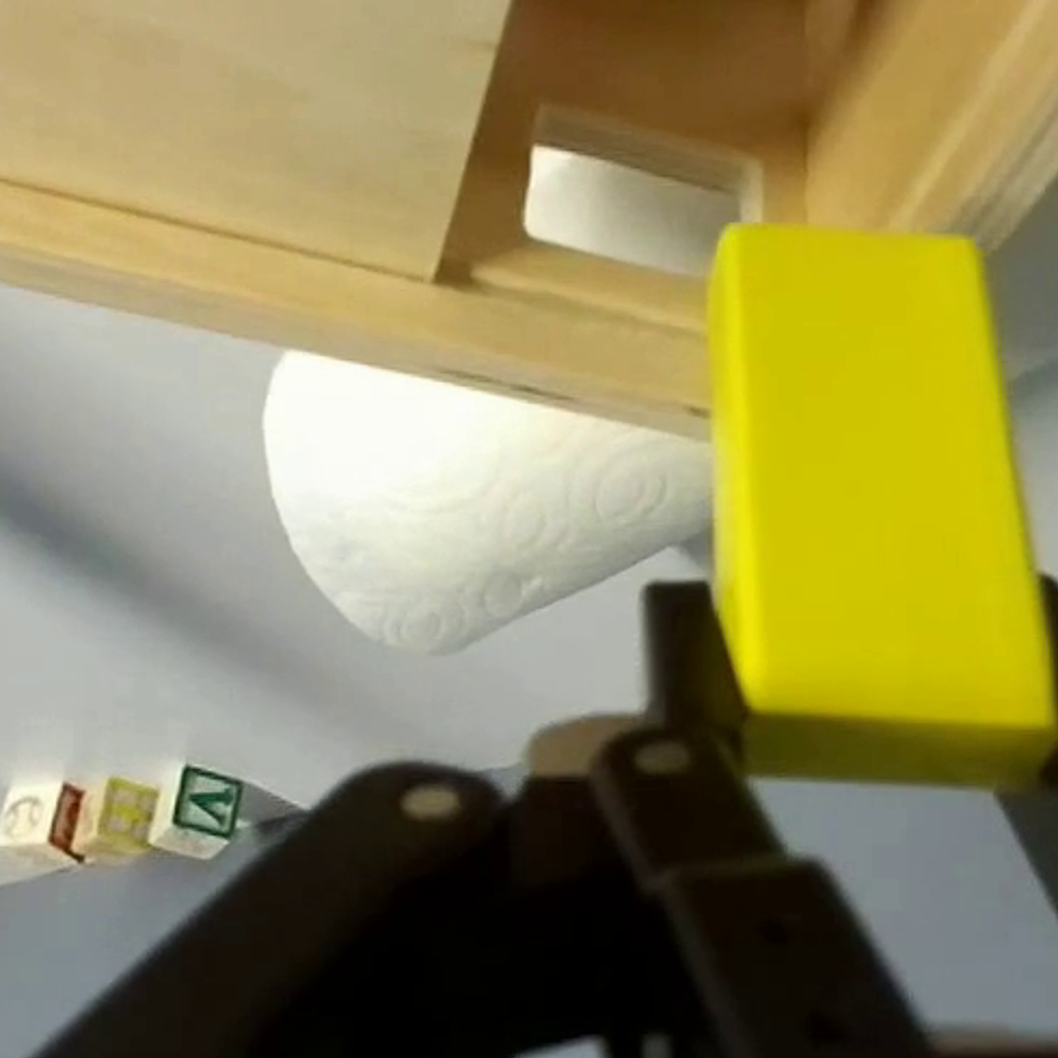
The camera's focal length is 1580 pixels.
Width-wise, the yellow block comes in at 0.032 meters.
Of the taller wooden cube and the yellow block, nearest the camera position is the yellow block.
